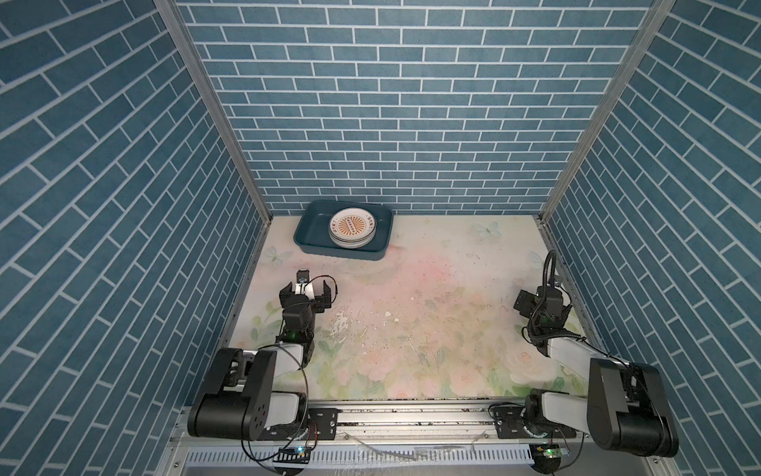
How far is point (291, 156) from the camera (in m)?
1.061
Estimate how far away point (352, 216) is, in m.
1.171
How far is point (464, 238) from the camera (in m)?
1.181
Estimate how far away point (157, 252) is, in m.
0.701
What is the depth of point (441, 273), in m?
1.065
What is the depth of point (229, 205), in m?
1.008
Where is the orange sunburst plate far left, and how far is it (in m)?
(350, 227), 1.130 m
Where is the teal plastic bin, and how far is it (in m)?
(313, 239), 1.163 m
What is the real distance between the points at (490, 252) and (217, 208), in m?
0.970
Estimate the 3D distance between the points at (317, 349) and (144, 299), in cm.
44.5
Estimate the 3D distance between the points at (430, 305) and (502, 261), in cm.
34.5
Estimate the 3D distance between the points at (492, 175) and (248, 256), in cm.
100.5
